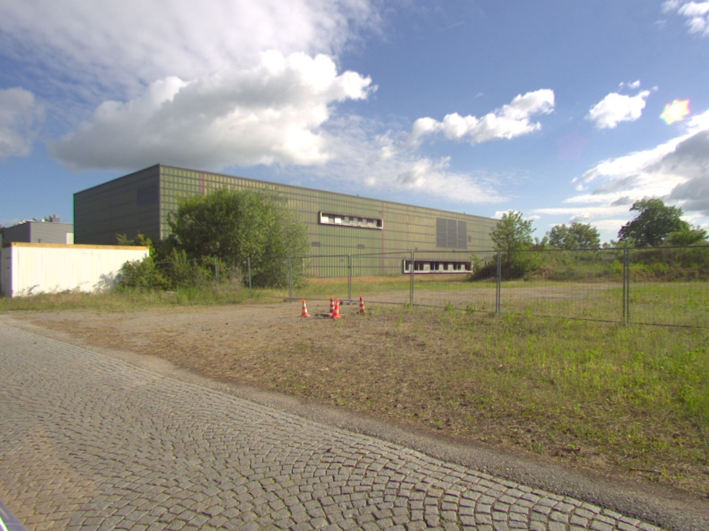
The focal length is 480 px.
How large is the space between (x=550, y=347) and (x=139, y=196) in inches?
1701

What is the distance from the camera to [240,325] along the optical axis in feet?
40.1

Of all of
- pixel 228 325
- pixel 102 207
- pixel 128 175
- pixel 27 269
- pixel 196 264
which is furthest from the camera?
pixel 102 207

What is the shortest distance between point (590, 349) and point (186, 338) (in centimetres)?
778

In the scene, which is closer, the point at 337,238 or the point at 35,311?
the point at 35,311

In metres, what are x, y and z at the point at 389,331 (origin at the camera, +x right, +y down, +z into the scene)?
(0.77, 1.41, 10.56)

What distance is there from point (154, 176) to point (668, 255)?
58.0 m

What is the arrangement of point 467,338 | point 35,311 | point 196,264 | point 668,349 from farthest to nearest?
point 196,264, point 35,311, point 467,338, point 668,349

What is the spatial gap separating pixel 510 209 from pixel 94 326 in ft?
156

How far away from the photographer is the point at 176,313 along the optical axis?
50.6ft

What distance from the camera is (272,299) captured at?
2080 centimetres

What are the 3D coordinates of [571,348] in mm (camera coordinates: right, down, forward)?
(3602, 1343, 7816)

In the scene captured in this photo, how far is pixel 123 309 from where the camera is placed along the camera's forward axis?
18164 millimetres

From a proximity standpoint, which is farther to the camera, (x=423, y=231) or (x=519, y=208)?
(x=423, y=231)

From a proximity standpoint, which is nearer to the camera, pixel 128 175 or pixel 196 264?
pixel 196 264

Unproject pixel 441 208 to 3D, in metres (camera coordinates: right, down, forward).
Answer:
(13.29, -8.43, 72.04)

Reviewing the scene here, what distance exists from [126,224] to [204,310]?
3401 centimetres

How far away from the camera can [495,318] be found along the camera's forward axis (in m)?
12.6

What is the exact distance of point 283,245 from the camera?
29.9m

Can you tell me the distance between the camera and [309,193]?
175ft

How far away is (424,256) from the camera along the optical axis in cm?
6862

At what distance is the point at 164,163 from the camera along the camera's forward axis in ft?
136

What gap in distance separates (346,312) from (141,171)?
3695 centimetres
